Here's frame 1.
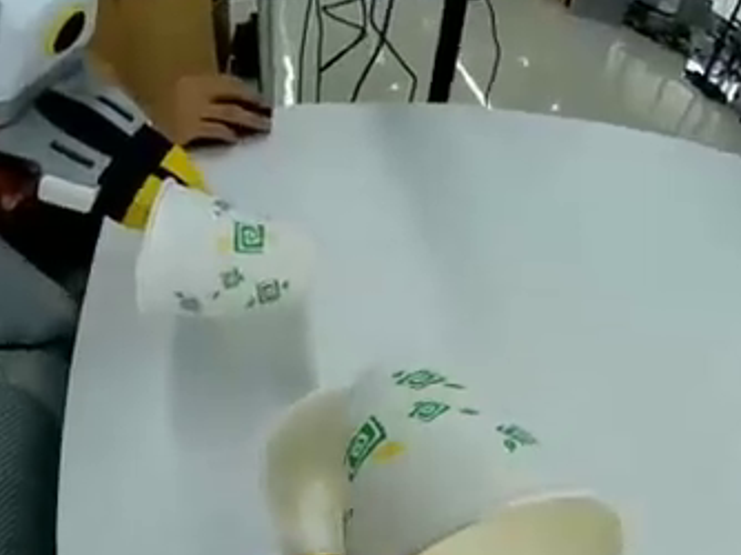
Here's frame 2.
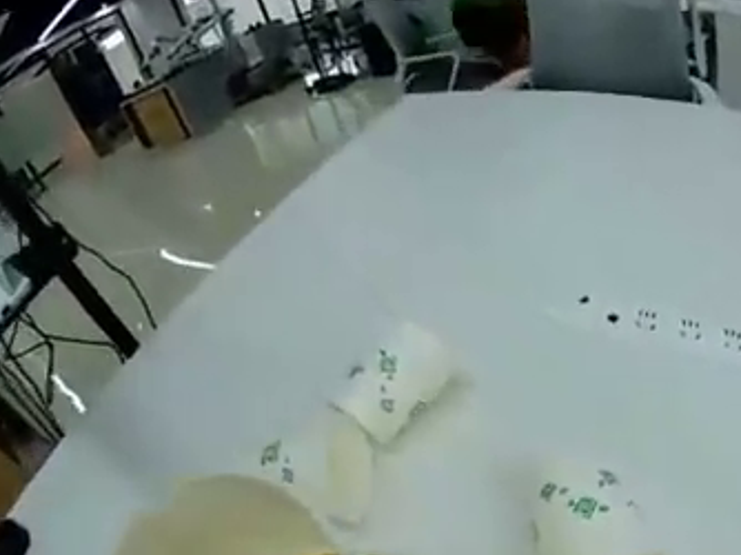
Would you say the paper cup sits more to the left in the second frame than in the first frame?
no
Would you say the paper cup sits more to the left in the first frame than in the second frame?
yes
